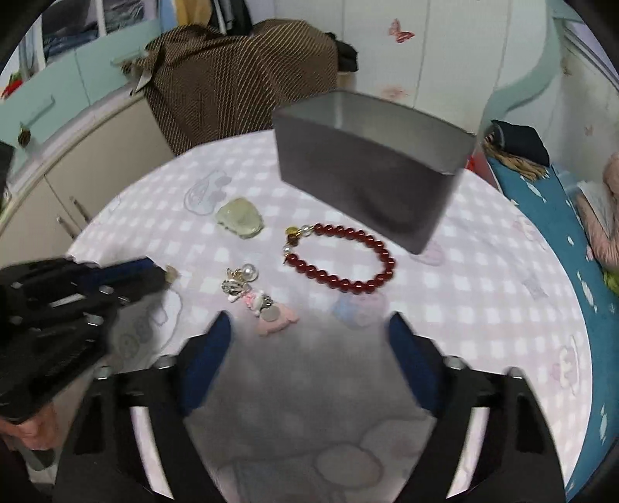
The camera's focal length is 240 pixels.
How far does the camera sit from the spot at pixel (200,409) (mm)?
Approximately 100 mm.

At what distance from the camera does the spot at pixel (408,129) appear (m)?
Roughly 0.181 m from the viewpoint.

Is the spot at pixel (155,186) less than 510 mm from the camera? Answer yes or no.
Yes

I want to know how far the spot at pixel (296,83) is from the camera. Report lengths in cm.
Roughly 55.6 cm.

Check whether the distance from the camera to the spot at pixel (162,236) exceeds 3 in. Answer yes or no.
Yes

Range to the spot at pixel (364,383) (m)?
Maybe 0.109 m.

